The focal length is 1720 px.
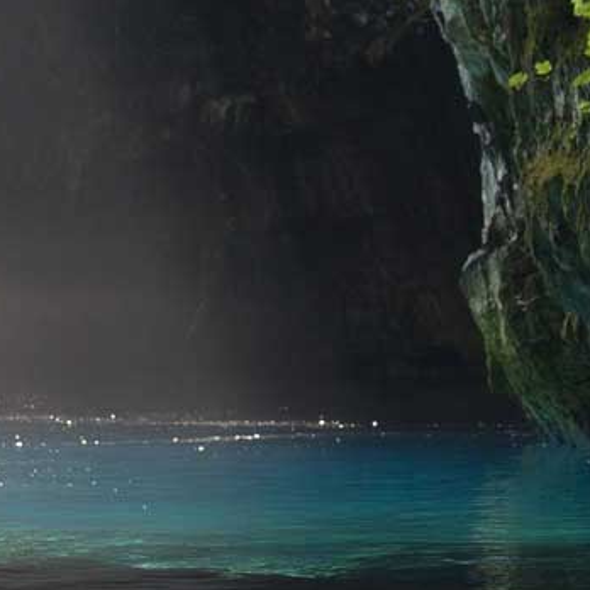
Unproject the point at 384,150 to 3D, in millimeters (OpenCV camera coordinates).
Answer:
(2676, -4362, 51774)

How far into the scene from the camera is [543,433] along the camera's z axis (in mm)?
41224

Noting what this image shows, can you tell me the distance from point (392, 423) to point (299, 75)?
34.3 ft

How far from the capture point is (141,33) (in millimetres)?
53896

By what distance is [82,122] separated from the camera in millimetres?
57857

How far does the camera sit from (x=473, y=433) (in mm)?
44108

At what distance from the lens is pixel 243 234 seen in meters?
55.1

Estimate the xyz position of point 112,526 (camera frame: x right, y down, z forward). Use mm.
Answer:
(-1910, 2425, 18005)

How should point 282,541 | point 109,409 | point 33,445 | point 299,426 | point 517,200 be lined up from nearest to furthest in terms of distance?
point 282,541, point 517,200, point 33,445, point 299,426, point 109,409

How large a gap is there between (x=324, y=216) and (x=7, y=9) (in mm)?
13503

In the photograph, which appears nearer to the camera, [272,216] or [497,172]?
[497,172]

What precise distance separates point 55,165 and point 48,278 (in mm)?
6270

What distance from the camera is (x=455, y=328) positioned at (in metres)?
51.3

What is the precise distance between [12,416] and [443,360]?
59.3 feet

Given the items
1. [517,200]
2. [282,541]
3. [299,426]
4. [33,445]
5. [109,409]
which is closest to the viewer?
[282,541]

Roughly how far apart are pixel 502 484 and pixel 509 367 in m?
9.62

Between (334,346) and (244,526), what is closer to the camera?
(244,526)

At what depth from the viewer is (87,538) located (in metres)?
16.7

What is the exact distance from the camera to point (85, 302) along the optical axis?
212ft

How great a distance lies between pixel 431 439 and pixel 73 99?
76.0 ft

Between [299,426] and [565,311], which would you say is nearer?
[565,311]

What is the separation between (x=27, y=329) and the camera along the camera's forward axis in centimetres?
6664

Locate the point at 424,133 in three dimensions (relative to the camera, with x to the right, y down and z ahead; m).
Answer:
(3.86, -4.82, 51.25)
